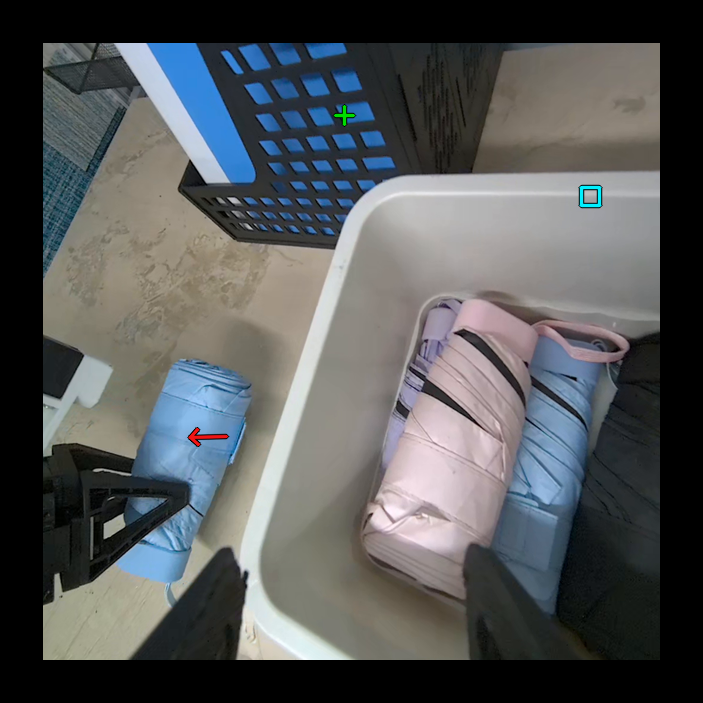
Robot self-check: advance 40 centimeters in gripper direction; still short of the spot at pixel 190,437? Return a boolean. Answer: false
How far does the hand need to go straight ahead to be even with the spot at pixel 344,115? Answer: The axial distance from the jaws to the spot at pixel 344,115 is 21.0 centimeters.
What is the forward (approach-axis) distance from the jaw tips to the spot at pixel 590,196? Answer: Moving straight along its axis, the tool tip reaches the level of the spot at pixel 590,196 after 12.6 centimeters.
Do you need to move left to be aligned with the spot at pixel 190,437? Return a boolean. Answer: true
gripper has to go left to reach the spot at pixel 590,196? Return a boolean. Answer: false
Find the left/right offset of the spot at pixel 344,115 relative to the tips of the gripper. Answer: Taken left-right from the claw, the spot at pixel 344,115 is located 0.7 centimeters left.
